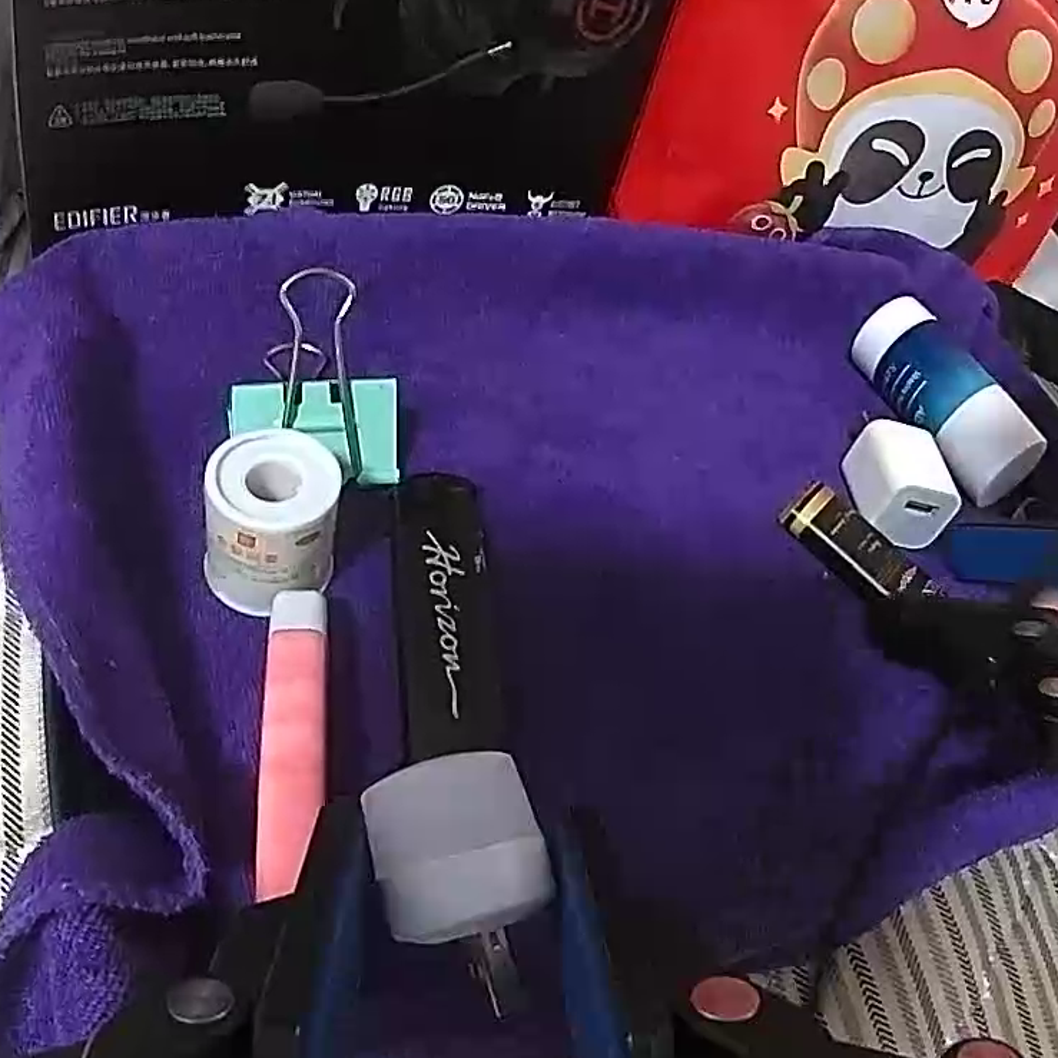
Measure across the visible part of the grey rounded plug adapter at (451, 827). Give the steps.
Actual span ~ 2.4 cm
Endpoints: (433, 759), (480, 936)
Apparent span = sqrt((480 - 433)**2 + (936 - 759)**2) = 183 px
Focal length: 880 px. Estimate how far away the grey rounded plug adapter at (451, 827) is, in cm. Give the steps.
Distance from the camera = focal length * actual span / apparent span = 880 * 2.4 / 183 = 11.5 cm
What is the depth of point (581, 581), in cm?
21.5
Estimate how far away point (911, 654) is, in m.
0.21
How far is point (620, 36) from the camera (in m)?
0.24
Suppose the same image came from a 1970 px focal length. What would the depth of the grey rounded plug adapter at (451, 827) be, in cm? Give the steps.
Distance from the camera = focal length * actual span / apparent span = 1970 * 2.4 / 183 = 25.8 cm
